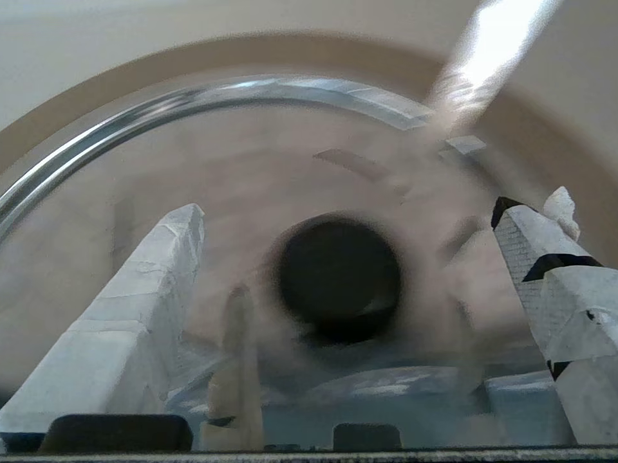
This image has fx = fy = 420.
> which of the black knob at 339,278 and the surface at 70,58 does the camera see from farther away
The surface at 70,58.
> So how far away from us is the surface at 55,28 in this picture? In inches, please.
I'd say 9.0in.
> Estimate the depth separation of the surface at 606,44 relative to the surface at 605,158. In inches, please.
It's 1.2in farther away.
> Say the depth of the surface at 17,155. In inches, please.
Estimated at 7.2in.
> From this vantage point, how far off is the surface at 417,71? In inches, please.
Maybe 7.7in.
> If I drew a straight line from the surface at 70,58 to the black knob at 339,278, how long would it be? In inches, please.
Close to 7.6in.
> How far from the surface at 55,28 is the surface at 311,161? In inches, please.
About 6.7in.
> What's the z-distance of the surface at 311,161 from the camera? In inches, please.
Its depth is about 7.2in.
